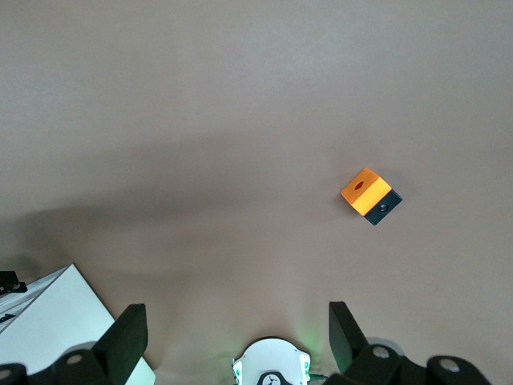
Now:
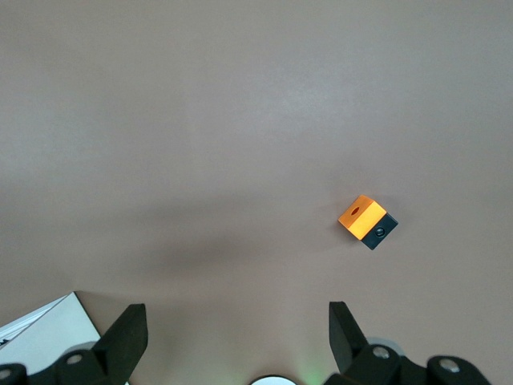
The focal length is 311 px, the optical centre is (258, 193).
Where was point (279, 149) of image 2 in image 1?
[282, 119]
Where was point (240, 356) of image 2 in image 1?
[240, 321]
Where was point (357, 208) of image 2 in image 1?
[361, 183]
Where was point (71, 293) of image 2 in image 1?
[71, 265]
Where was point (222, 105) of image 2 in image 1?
[220, 70]
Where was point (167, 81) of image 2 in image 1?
[159, 41]
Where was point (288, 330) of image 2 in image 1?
[286, 297]
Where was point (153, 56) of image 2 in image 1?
[141, 11]
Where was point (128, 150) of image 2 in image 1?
[119, 119]
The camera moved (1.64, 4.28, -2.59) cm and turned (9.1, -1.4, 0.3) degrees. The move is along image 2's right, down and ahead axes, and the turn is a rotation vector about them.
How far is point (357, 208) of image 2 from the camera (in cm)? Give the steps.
Same point in image 1: (361, 183)
Lens distortion: small
Corrected for the turn = (361, 183) rotated by (-9.1, 1.4, -0.3) degrees = (370, 232)
Disparity in y = 232 - 208 = 24 px
Pixels from centre = 232 - 193 = 39 px
Depth = (focal length * move down - pixels from centre * move ahead) / disparity = (311 * 4.28 - 39 * (-2.59)) / 24 = (1331.08 - (-101.01)) / 24 = 1432.09 / 24 = 59.7 cm
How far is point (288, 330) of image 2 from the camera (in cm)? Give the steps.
Same point in image 1: (286, 297)
Lens distortion: small
Corrected for the turn = (286, 297) rotated by (-9.1, 1.4, -0.3) degrees = (297, 356)
Disparity in y = 356 - 330 = 26 px
Pixels from centre = 356 - 193 = 163 px
Depth = (focal length * move down - pixels from centre * move ahead) / disparity = (311 * 4.28 - 163 * (-2.59)) / 26 = (1331.08 - (-422.17)) / 26 = 1753.25 / 26 = 67.4 cm
